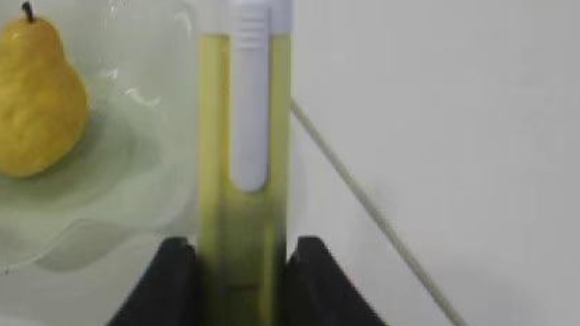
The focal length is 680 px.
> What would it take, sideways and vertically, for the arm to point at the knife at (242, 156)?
0.001 m right, 0.024 m up
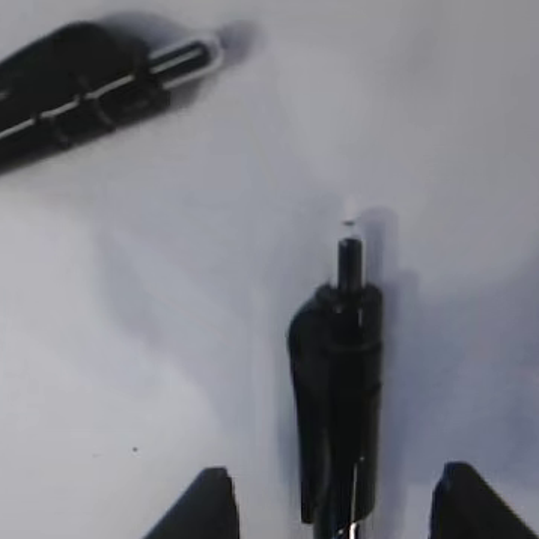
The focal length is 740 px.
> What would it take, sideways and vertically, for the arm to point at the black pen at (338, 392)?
0.002 m right, 0.012 m up
